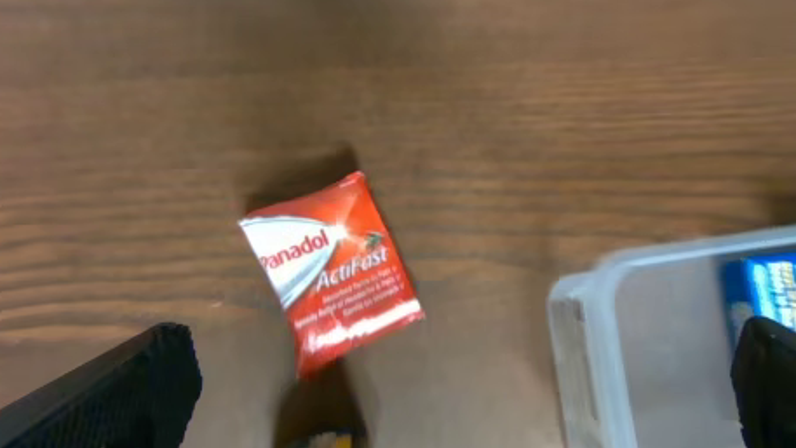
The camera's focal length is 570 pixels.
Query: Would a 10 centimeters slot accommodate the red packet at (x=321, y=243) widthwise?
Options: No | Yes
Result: Yes
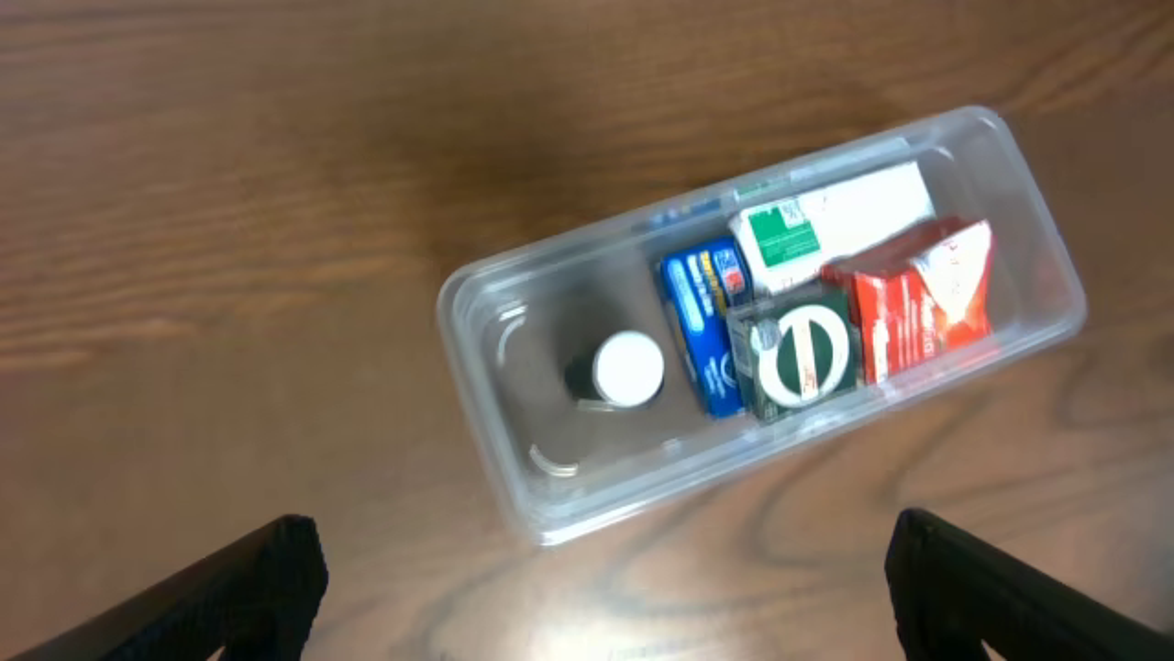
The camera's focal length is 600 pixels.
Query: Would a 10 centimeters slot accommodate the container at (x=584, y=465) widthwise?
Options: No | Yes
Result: No
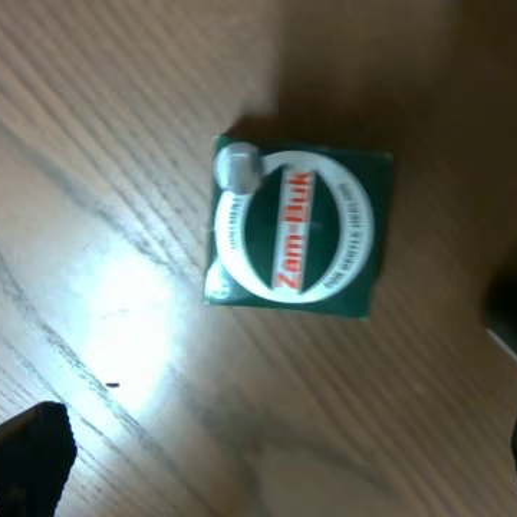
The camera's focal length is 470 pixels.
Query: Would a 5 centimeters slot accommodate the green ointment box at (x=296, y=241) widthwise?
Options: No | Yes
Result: No
